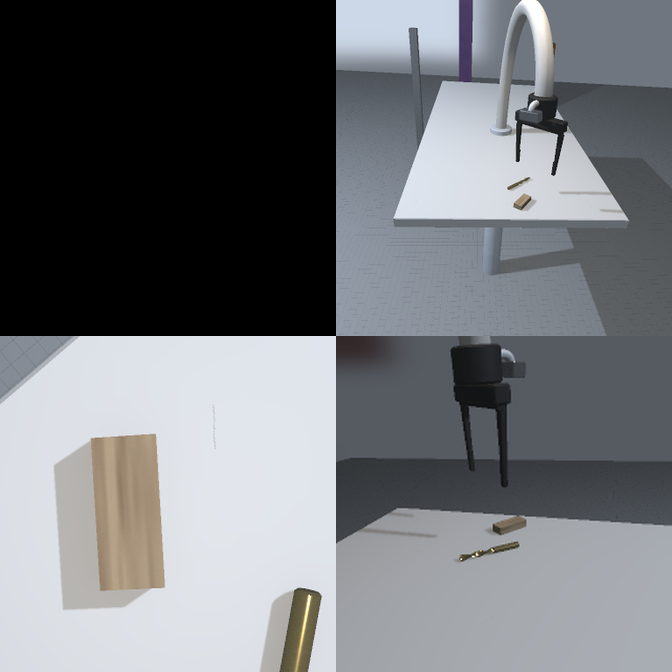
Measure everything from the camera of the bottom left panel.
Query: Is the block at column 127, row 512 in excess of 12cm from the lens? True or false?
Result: True.
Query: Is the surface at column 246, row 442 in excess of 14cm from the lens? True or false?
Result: True.
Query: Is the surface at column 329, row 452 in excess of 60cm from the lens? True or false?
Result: False.
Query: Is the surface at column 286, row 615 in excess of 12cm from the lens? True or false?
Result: True.
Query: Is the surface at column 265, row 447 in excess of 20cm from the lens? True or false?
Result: True.
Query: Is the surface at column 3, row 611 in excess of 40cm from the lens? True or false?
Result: False.
